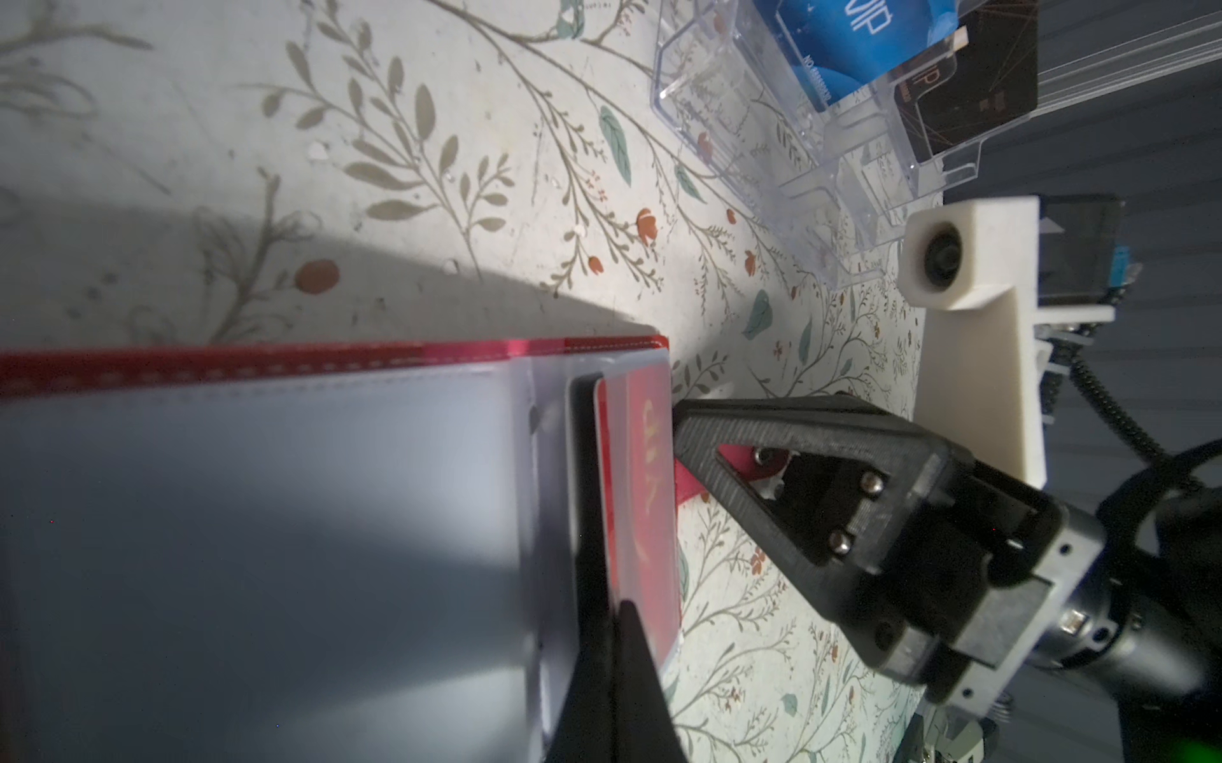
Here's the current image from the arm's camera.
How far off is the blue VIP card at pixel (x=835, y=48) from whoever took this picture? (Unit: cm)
17.4 centimetres
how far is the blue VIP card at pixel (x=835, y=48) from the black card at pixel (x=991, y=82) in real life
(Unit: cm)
10.0 centimetres
